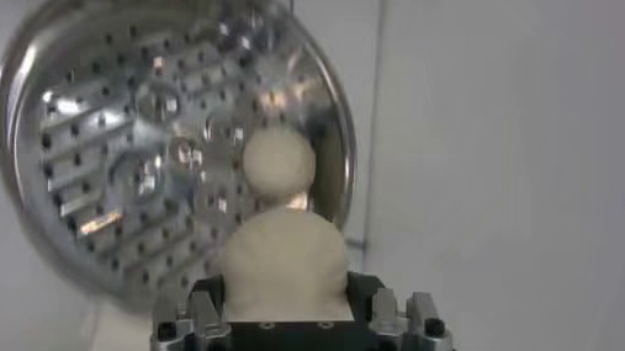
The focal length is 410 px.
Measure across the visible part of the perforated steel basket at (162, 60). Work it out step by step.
Physical span ≈ 29.4 cm
Opposite edges: (8, 187), (321, 53)
Apparent span = sqrt((321 - 8)^2 + (187 - 53)^2) = 340 px
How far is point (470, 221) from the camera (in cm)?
49.9
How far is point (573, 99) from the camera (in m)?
0.429
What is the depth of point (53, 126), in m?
0.341
